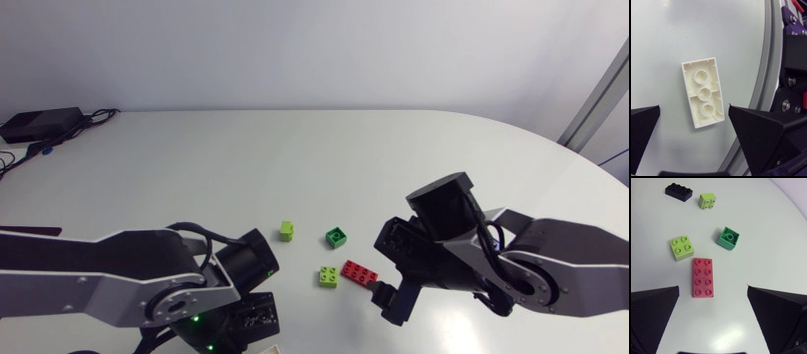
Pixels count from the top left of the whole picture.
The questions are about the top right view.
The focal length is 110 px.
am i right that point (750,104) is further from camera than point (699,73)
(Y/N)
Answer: Y.
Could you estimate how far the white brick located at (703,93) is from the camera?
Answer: Maybe 4.0 inches.
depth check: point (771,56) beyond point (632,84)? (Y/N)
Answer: Y.
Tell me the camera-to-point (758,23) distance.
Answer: I'd say 5.6 inches.
